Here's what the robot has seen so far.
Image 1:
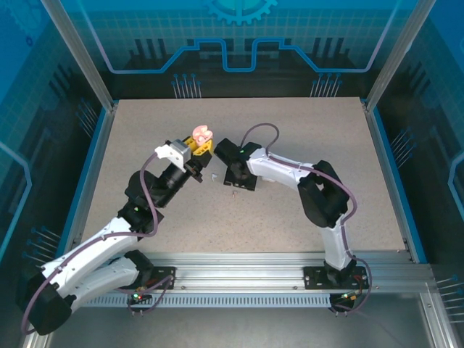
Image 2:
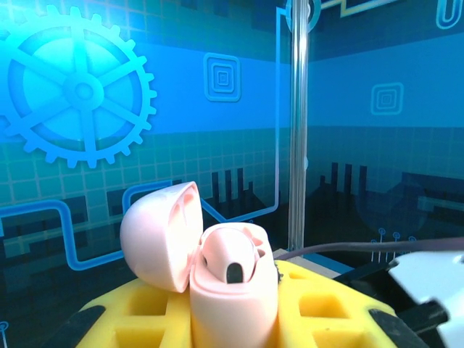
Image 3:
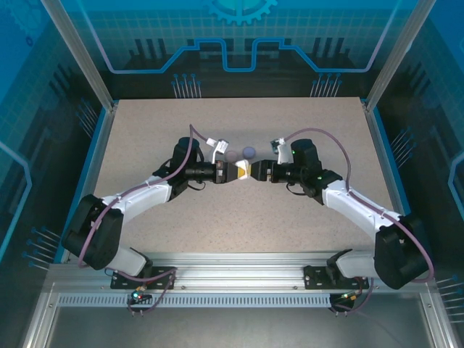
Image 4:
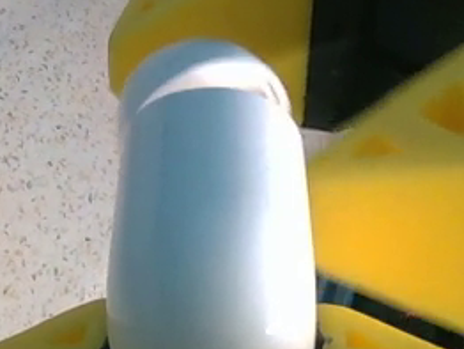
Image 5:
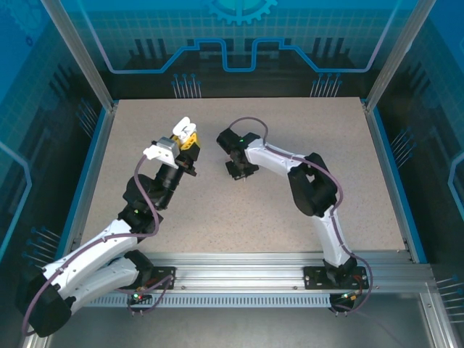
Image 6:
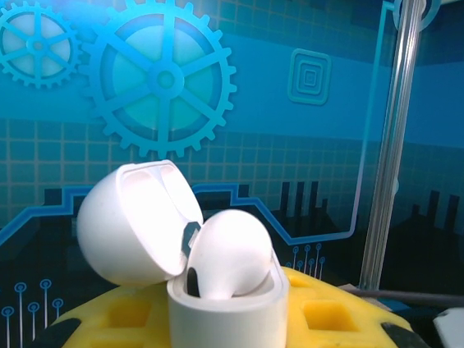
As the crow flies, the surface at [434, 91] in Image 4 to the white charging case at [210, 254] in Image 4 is 55mm.
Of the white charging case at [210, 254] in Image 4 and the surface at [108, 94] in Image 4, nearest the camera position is the white charging case at [210, 254] in Image 4.
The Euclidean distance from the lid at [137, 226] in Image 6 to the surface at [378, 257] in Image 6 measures 957mm.
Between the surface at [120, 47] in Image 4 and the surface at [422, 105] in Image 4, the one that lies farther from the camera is the surface at [120, 47] in Image 4.
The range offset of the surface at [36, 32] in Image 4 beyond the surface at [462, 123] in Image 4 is 241mm.
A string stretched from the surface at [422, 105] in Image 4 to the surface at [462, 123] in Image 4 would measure 7mm.
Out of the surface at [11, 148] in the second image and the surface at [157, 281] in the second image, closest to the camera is the surface at [157, 281] in the second image.
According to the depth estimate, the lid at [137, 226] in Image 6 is 56mm from the camera.
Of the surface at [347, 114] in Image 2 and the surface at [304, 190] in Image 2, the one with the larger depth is the surface at [304, 190] in Image 2.
